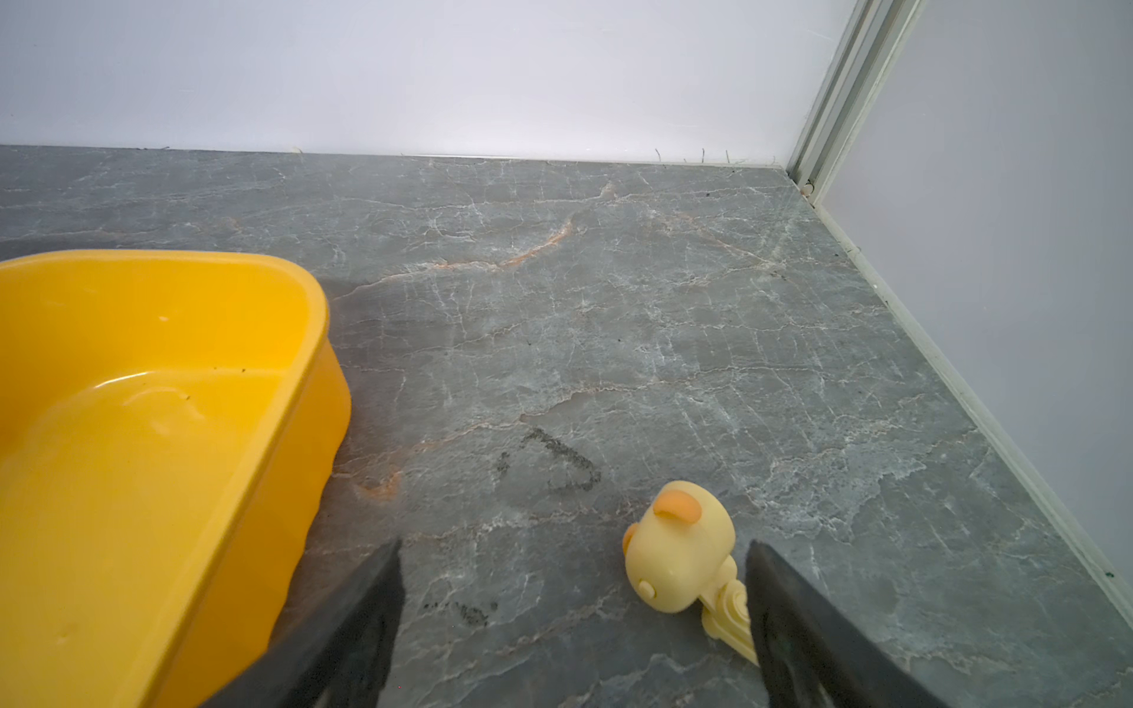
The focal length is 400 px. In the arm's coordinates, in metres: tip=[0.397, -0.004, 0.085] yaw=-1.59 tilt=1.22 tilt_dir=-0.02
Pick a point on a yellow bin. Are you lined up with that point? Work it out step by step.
Yellow bin: pixel (154, 429)
Spot straight below the gripper: (564, 630)
Gap right in the picture ≈ -0.195 m
Gap up in the picture ≈ 0.072 m
Picture right, in the arm's axes = (cos(yaw), sin(yaw)) = (cos(-1.59), sin(-1.59)) = (-0.019, -1.000)
Picture up, in the arm's axes = (-sin(yaw), cos(yaw)) = (1.000, -0.019)
Move = gap right · picture right + gap up · picture up = -0.195 · (-0.019, -1.000) + 0.072 · (1.000, -0.019) = (0.076, 0.194) m
New position = tip + move = (0.397, -0.004) + (0.076, 0.194) = (0.473, 0.190) m
Distance to move = √(0.076² + 0.194²) = 0.208 m
Lined up (within 0.02 m)? 0.208 ≥ 0.02, so no
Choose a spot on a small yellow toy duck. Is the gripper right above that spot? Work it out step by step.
Small yellow toy duck: pixel (677, 564)
Spot straight below the gripper: (564, 630)
Gap right in the picture ≈ 0.038 m
Gap up in the picture ≈ 0.013 m
Picture right, in the arm's axes = (cos(yaw), sin(yaw)) = (cos(-1.59), sin(-1.59)) = (-0.019, -1.000)
Picture up, in the arm's axes = (-sin(yaw), cos(yaw)) = (1.000, -0.019)
Move = gap right · picture right + gap up · picture up = 0.038 · (-0.019, -1.000) + 0.013 · (1.000, -0.019) = (0.012, -0.038) m
New position = tip + move = (0.397, -0.004) + (0.012, -0.038) = (0.409, -0.042) m
Distance to move = √(0.012² + (-0.038)²) = 0.040 m
Lined up (within 0.02 m)? 0.040 ≥ 0.02, so no
